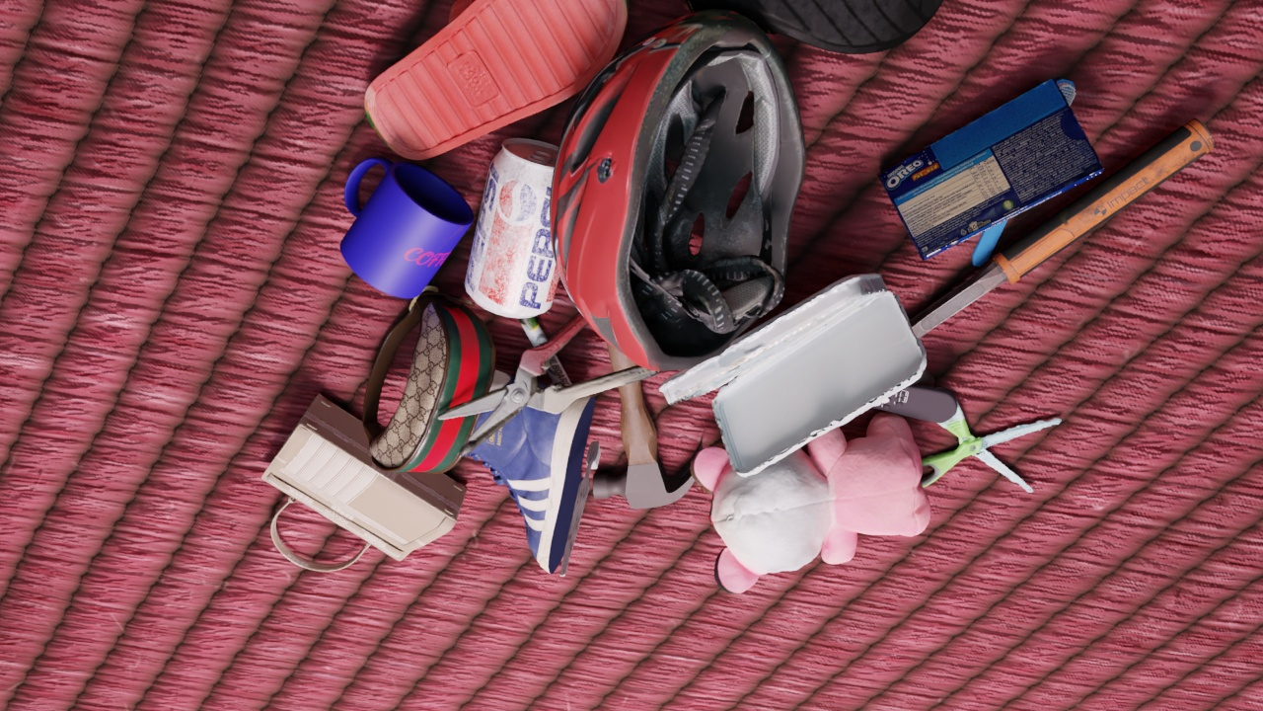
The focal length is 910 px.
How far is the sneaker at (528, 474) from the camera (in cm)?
87.3
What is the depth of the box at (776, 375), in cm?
77.7
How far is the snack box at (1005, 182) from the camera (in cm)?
73.2
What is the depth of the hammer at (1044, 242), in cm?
77.1
